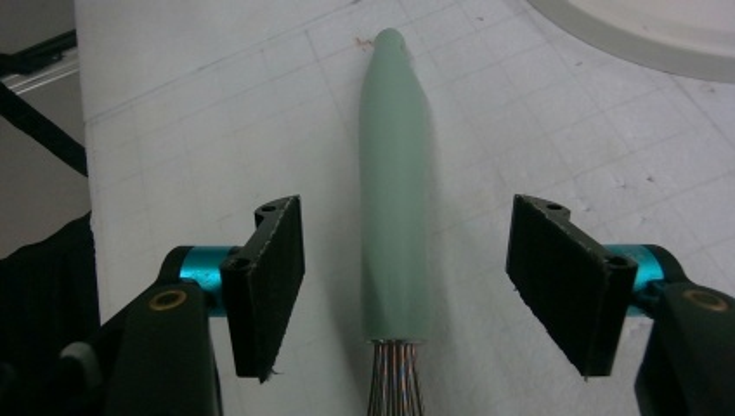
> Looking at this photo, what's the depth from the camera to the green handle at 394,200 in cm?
11.7 cm
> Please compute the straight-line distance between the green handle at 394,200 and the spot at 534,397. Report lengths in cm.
7.8 cm
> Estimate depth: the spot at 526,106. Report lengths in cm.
15.3 cm
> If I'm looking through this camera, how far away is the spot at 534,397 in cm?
12.0 cm
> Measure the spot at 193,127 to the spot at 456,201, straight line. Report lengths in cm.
12.7 cm
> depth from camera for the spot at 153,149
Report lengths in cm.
17.8 cm
